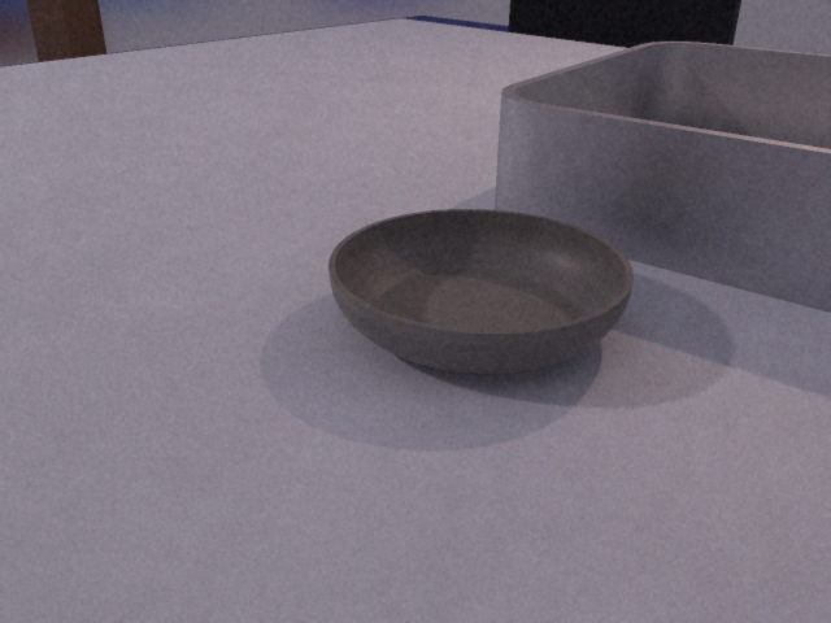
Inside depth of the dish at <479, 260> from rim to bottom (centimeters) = 3.0
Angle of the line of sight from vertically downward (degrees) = 62
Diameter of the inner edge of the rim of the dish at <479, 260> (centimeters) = 14.1
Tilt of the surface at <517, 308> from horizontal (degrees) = 0
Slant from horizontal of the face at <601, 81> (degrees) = 90
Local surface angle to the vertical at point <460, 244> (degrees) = 35
